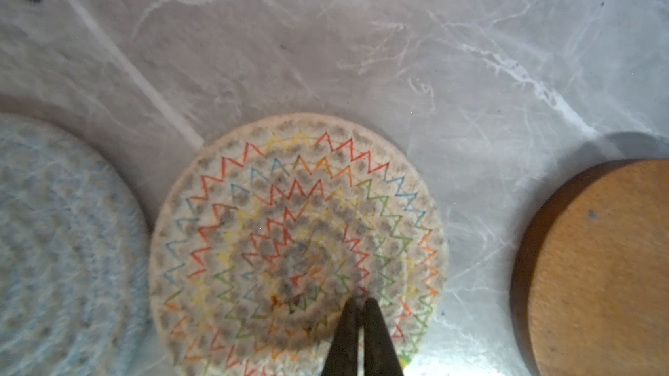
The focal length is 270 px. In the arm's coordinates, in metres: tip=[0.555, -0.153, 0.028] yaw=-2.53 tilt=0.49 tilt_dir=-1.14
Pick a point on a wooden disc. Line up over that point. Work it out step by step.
Wooden disc: at (633, 272)
Spot straight below the gripper: (357, 303)
Offset right in the image: about 0.105 m
Offset up in the image: about 0.012 m
Image right, in the arm's axes = (cos(yaw), sin(yaw)) = (cos(-2.53), sin(-2.53)) = (-0.819, -0.574)
Image up, in the arm's axes = (-sin(yaw), cos(yaw)) = (0.574, -0.819)
Move = offset right * image right + offset up * image up = 0.105 * (-0.819, -0.574) + 0.012 * (0.574, -0.819) = (-0.079, -0.070) m
New position = tip + move = (0.555, -0.153) + (-0.079, -0.070) = (0.476, -0.223) m
Length of the move = sqrt((-0.079)^2 + (-0.070)^2) = 0.106 m
Lined up before moving (within 0.02 m)? 0.106 >= 0.02, so no
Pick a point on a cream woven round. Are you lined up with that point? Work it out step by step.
Cream woven round: at (298, 221)
Spot straight below the gripper: (357, 303)
Offset right in the image: about -0.021 m
Offset up in the image: about 0.032 m
Image right, in the arm's axes = (cos(yaw), sin(yaw)) = (cos(-2.53), sin(-2.53)) = (-0.819, -0.574)
Image up, in the arm's axes = (-sin(yaw), cos(yaw)) = (0.574, -0.819)
Move = offset right * image right + offset up * image up = -0.021 * (-0.819, -0.574) + 0.032 * (0.574, -0.819) = (0.036, -0.014) m
New position = tip + move = (0.555, -0.153) + (0.036, -0.014) = (0.591, -0.167) m
Length of the move = sqrt(0.036^2 + (-0.014)^2) = 0.039 m
Lined up (within 0.02 m)? 0.039 >= 0.02, so no
